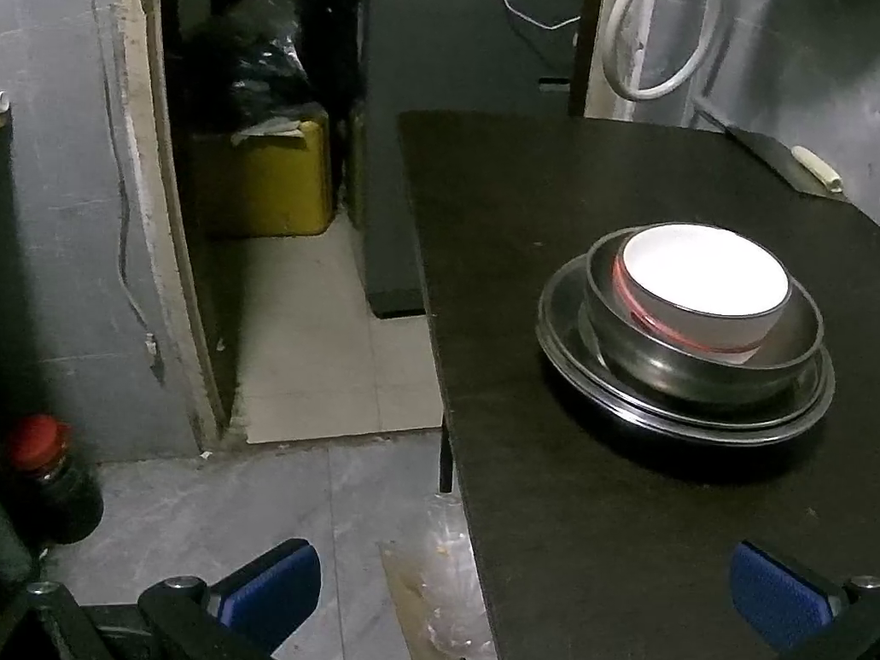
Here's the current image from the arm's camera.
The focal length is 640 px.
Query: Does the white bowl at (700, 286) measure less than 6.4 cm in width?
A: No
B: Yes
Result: A
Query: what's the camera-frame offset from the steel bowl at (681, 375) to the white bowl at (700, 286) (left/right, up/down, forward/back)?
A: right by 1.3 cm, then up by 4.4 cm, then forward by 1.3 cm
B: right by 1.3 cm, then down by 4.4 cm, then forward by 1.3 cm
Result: A
